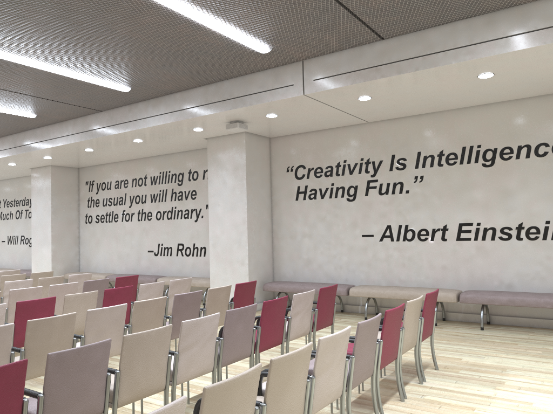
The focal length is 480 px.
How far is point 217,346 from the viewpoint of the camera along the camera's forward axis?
4.12m

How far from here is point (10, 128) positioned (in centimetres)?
1066

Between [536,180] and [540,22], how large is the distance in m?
2.86

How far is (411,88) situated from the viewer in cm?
667

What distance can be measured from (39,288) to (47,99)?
3701 millimetres

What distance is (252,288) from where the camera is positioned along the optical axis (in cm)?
652

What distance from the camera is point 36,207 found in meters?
13.5

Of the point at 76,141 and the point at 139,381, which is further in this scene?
the point at 76,141

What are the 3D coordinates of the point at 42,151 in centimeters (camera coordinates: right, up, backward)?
(-530, 128, -1087)

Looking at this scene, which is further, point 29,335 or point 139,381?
point 29,335

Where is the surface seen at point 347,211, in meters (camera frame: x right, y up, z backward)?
(1.34, -0.08, -9.05)

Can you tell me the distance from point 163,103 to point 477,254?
5.91 m

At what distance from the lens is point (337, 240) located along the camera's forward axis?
9.15 metres

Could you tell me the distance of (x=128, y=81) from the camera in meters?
7.62

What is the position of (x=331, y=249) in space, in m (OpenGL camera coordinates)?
(1.05, -0.81, -9.22)

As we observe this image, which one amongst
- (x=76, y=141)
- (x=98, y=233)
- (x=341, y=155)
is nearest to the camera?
(x=341, y=155)

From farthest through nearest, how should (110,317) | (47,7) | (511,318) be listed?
(511,318), (47,7), (110,317)

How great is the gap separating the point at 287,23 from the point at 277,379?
4.31 metres

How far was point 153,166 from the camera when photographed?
12.1 metres

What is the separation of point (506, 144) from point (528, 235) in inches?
57.5

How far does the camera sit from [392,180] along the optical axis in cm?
857

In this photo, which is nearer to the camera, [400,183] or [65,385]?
[65,385]

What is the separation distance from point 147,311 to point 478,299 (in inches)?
193
